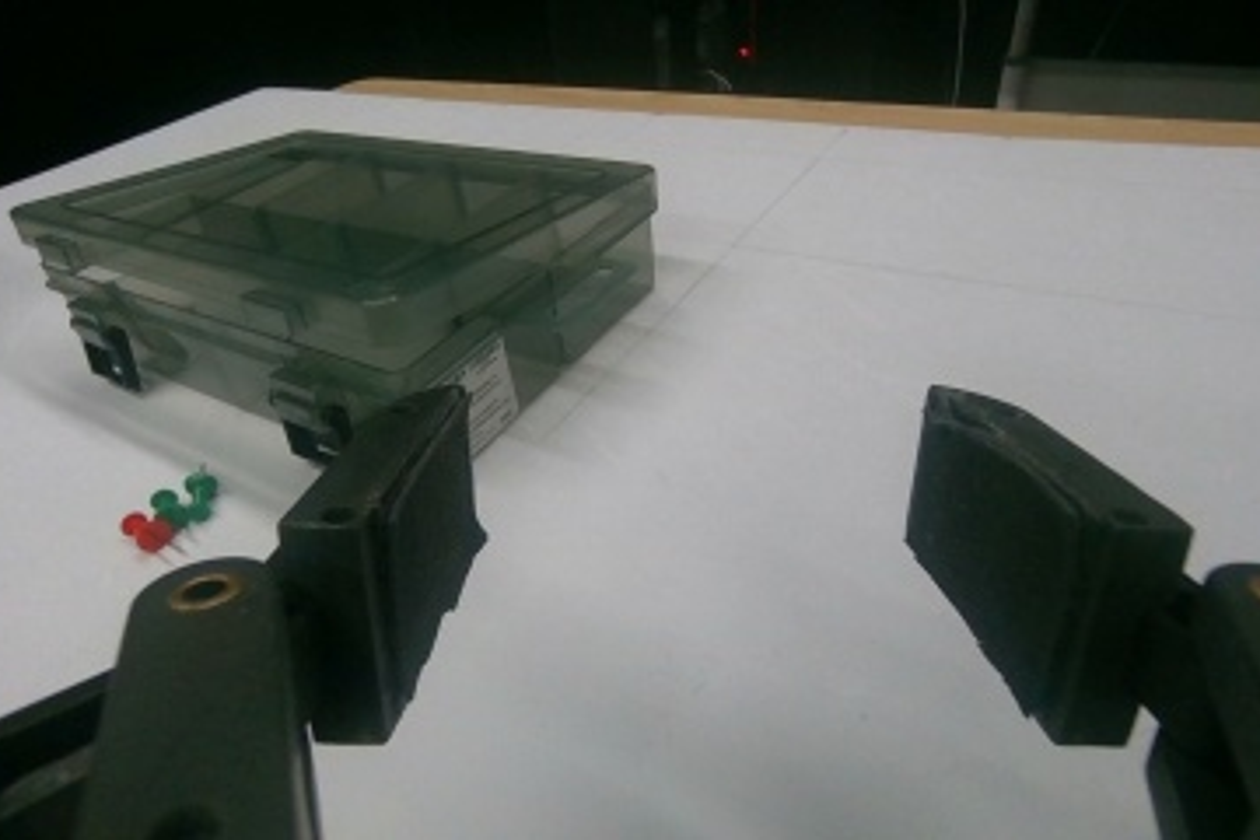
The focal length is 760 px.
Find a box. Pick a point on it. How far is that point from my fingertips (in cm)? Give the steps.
Where the fingertips would meet: at (692, 464), depth ≈ 11.2 cm
Box: at (316, 271), depth ≈ 19.8 cm
Ahead = object depth - fingertip depth = 19.8 - 11.2 = 8.6 cm
Right of the fingertips ≈ -9.1 cm
Down from the fingertips ≈ -4.5 cm
Total distance = √(ahead² + right² + down²) = √(8.6² + (-9.1)² + (-4.5)²) = 13.3 cm
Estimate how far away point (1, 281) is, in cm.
37.6
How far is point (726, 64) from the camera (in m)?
1.807
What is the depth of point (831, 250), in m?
0.304
